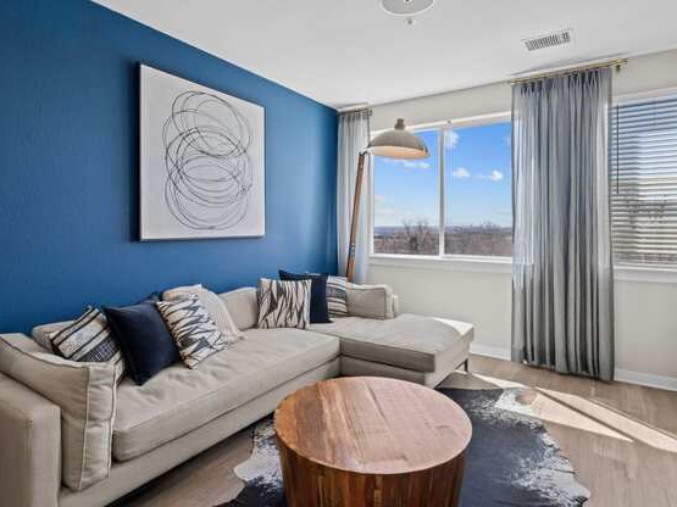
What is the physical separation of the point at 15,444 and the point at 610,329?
3.81 metres

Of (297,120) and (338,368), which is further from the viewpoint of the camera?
(297,120)

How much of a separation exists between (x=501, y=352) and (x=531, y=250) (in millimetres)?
1017

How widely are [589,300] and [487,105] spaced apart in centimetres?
198

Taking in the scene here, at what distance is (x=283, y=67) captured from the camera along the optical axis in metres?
3.53

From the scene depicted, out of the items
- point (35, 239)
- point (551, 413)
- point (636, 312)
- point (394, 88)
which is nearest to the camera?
point (35, 239)

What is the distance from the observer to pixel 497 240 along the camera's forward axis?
13.4 feet

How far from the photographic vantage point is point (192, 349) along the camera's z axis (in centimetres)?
241

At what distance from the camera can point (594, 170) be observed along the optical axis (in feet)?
10.9

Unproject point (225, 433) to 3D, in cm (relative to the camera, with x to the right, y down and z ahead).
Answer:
(-59, 94, 218)

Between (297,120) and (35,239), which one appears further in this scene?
(297,120)

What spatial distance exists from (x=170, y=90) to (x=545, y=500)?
10.7 ft

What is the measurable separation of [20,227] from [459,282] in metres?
3.51

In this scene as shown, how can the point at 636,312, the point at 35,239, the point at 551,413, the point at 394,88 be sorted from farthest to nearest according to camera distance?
the point at 394,88, the point at 636,312, the point at 551,413, the point at 35,239

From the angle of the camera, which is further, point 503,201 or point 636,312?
point 503,201

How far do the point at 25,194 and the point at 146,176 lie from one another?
71cm

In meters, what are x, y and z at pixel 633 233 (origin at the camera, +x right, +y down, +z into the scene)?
(2.39, -0.16, 3.36)

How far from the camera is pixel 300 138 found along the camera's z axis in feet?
14.0

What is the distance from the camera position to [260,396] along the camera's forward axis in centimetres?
241

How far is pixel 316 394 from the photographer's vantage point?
201 cm

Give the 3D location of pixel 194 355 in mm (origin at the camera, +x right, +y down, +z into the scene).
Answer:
(-823, 582, 2395)

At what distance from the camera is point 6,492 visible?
156 cm

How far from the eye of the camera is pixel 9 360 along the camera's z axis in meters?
1.81
